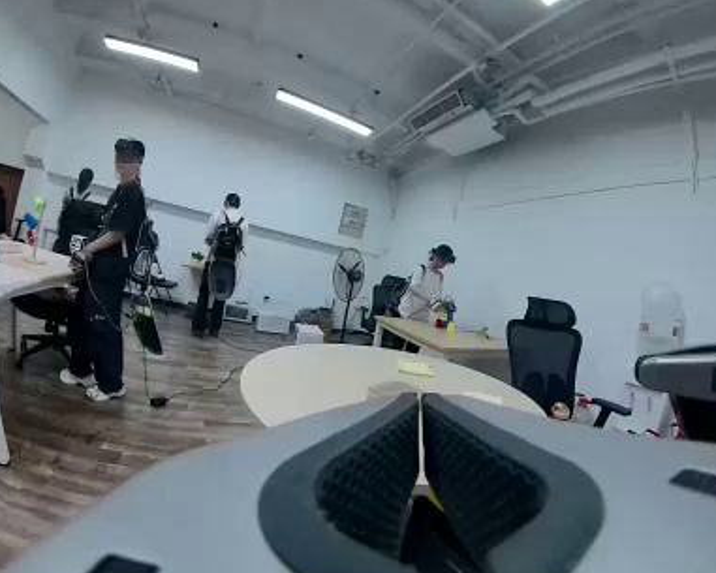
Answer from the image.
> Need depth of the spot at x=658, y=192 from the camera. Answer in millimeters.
1222 millimeters
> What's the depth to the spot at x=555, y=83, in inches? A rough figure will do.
70 inches
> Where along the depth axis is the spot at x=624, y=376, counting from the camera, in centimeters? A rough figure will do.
135 centimeters
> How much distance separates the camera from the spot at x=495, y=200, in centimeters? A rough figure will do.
273 centimeters
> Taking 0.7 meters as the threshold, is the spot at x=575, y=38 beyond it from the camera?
Yep
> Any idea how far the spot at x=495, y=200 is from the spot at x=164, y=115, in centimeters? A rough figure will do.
468 centimeters
